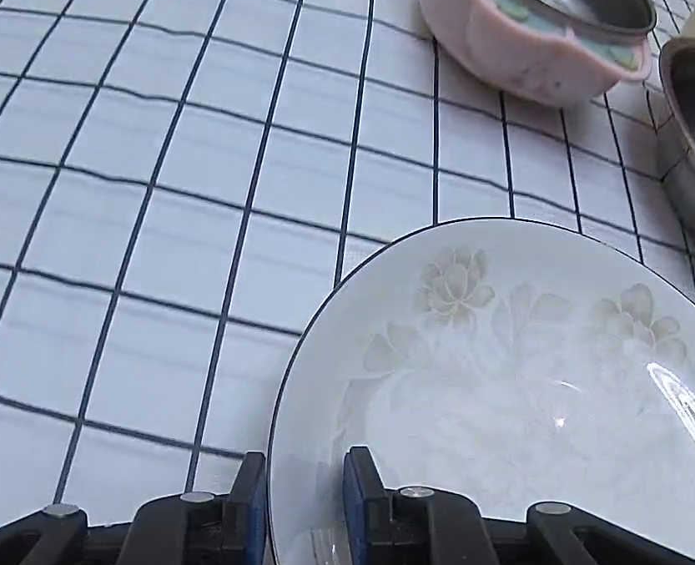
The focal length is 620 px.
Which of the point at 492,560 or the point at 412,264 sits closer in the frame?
the point at 492,560

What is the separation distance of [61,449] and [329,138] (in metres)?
0.17

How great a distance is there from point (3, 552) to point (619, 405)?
0.20 metres

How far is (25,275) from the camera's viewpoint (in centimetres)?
19.9

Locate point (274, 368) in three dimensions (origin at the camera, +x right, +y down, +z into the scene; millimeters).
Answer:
(-25, 29, 210)

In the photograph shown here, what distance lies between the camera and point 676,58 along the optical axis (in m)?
0.32

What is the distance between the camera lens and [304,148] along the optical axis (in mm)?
262

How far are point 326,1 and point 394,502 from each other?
287 millimetres

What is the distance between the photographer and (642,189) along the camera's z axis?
320 mm

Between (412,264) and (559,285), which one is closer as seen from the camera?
(412,264)

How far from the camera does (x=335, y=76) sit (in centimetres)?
28.9

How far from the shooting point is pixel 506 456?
0.19 m

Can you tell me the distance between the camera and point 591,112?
13.37 inches

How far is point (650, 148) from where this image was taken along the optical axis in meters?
0.34

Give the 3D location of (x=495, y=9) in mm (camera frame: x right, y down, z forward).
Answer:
(65, -118, 246)

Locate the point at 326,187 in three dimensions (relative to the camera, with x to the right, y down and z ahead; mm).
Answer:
(-8, -39, 255)

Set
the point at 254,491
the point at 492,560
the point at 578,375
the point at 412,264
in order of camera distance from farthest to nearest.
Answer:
the point at 578,375 > the point at 412,264 > the point at 254,491 > the point at 492,560

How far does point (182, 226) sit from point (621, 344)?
170mm

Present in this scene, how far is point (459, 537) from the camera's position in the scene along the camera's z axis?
0.09 meters

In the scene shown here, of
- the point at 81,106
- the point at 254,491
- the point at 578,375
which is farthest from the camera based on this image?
the point at 81,106

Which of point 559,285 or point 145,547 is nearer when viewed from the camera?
point 145,547

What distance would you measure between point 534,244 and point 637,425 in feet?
0.25

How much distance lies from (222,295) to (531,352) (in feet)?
0.36
